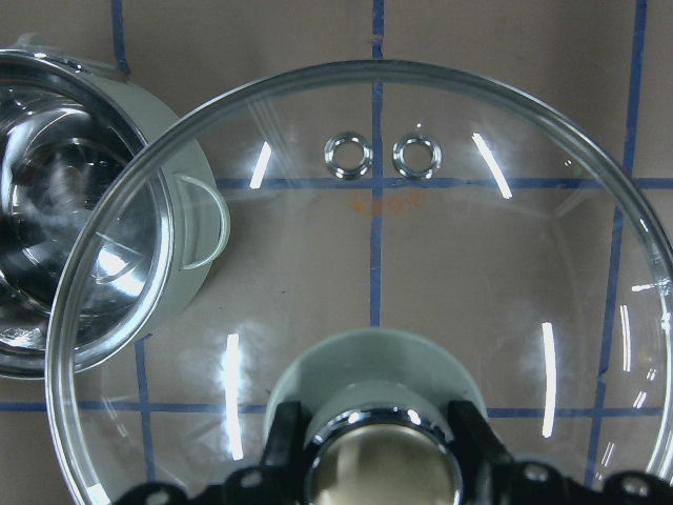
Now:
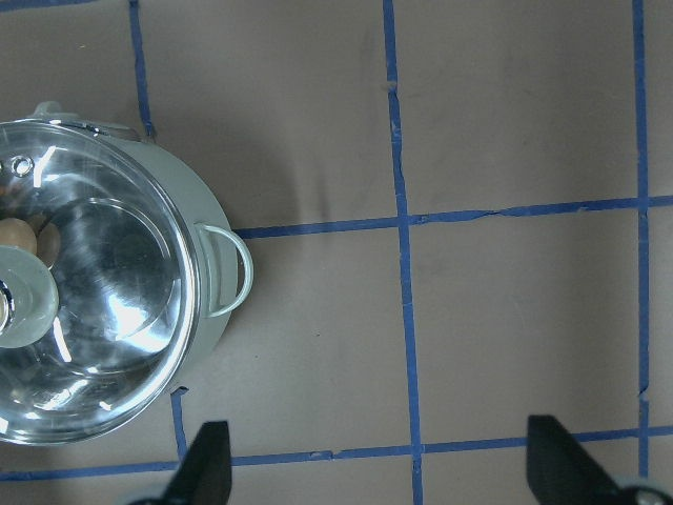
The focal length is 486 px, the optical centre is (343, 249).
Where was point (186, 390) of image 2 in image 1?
[151, 337]
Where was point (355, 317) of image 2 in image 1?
[323, 277]
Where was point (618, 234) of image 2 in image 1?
[596, 214]
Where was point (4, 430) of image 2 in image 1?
out of view
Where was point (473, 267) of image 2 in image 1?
[445, 236]
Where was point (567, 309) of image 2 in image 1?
[536, 286]
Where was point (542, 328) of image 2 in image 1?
[508, 303]
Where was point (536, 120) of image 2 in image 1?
[524, 89]
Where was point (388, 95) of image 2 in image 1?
[372, 49]
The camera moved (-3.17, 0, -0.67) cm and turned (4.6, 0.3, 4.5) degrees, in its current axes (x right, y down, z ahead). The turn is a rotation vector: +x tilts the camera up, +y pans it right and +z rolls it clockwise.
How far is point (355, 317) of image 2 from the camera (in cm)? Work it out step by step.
Match in image 1: (323, 277)
Lens distortion: small
Corrected for the turn = (323, 277) rotated by (-4.6, -0.3, -4.5) degrees = (324, 318)
Shift in x = 324 − 355 = -31 px
Pixels from centre = 324 − 343 = -19 px
Depth = (focal length × move right − pixels from centre × move ahead) / shift = (486 × (-3.17) − (-19) × (-0.67)) / (-31) = (-1540.62 − 12.73) / (-31) = -1553.35 / (-31) = 50.1 cm
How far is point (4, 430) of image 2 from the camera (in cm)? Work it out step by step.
Match in image 1: out of view, so can't triangulate
Estimated depth ≈ 37.1 cm
